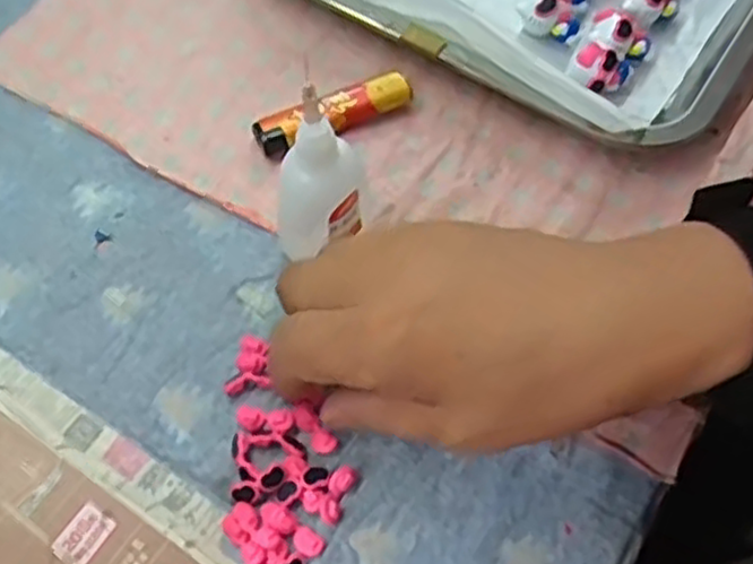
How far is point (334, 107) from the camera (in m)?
0.38
